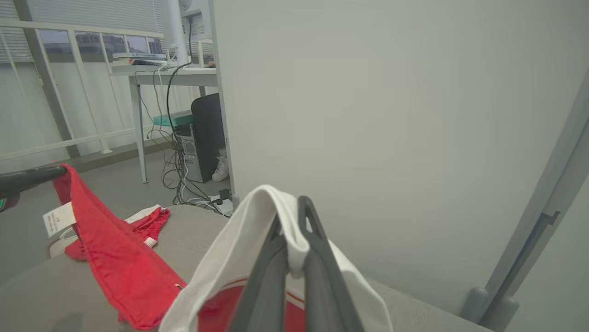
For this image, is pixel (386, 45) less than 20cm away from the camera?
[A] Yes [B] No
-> B
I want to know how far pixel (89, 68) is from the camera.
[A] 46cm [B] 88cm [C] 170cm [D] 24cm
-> C
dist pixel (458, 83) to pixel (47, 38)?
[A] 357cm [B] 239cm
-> B
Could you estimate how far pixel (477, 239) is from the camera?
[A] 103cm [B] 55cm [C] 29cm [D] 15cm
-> B
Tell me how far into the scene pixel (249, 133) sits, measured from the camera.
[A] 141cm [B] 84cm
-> B
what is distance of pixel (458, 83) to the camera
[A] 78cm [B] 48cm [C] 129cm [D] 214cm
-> B
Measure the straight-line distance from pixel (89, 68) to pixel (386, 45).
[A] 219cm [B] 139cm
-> A
